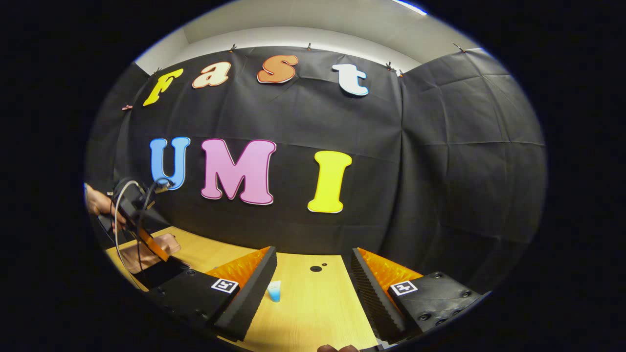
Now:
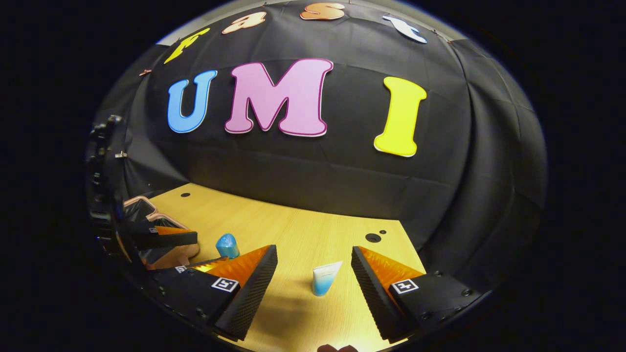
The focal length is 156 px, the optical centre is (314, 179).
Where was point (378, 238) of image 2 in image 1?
[320, 269]
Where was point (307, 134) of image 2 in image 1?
[260, 203]
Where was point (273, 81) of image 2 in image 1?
[233, 160]
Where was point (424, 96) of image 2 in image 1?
[350, 162]
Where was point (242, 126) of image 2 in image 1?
[214, 194]
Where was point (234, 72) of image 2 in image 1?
[203, 145]
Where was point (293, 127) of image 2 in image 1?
[250, 198]
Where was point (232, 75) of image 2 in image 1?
[202, 148]
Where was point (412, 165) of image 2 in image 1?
[341, 217]
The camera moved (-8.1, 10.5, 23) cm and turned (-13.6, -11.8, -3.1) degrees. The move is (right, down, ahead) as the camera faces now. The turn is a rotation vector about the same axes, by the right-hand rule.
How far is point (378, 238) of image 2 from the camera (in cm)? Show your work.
In image 1: (320, 269)
Lens distortion: too large to triangulate
Depth by eye ≈ 46.9 cm
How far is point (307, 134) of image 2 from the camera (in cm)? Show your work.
In image 1: (260, 203)
Lens distortion: too large to triangulate
Depth by eye ≈ 49.0 cm
